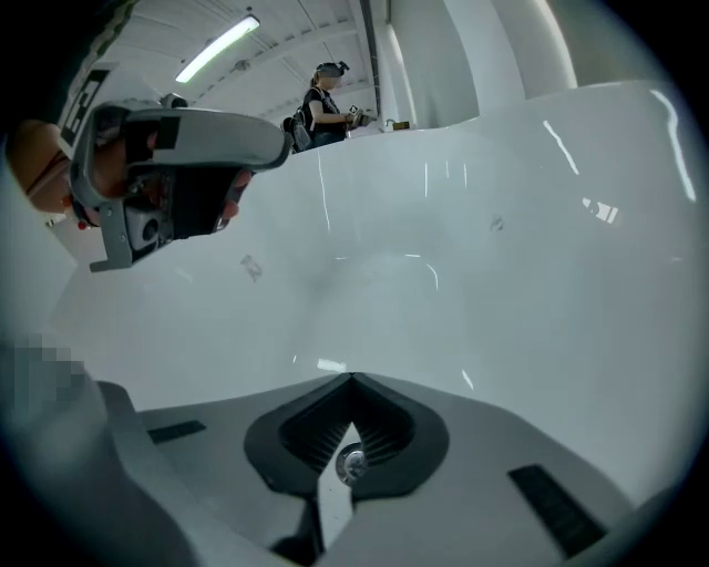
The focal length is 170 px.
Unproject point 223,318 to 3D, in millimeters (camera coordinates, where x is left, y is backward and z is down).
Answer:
(251, -270, 53)

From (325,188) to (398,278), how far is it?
47.2cm

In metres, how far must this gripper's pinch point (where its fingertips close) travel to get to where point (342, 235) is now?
0.640

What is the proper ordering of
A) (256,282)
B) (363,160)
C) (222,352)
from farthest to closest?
(363,160)
(256,282)
(222,352)

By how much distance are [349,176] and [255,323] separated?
0.654 metres

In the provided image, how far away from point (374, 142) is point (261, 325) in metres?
0.797

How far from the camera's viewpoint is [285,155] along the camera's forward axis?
90 mm

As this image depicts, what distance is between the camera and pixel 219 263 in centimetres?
28.2

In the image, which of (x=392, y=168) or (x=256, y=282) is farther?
(x=392, y=168)

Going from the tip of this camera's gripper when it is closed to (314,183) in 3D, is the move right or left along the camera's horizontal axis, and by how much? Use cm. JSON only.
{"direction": "left", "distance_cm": 16.3}

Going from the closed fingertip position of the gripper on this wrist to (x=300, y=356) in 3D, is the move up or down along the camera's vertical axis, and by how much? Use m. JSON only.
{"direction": "down", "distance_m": 0.107}

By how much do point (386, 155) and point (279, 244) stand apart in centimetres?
55.1

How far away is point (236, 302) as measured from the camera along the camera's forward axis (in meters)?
0.304

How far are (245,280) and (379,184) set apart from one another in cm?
60.5

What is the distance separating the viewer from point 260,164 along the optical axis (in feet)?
0.278

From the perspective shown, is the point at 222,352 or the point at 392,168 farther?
the point at 392,168

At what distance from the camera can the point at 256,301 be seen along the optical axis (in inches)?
13.79

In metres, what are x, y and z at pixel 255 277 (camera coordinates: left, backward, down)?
(0.235, -0.360, -0.031)

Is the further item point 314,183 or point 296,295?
point 314,183

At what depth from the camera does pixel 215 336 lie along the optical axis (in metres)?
0.247

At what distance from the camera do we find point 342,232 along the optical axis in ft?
2.220

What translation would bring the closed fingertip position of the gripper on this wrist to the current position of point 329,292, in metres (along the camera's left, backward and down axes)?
(0.079, -0.443, -0.045)

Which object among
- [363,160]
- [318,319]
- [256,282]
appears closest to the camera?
[256,282]

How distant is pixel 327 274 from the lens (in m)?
0.624

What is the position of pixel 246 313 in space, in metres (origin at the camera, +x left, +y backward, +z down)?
(0.232, -0.320, 0.050)

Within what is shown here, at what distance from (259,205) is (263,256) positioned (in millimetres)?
153

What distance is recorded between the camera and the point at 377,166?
0.597m
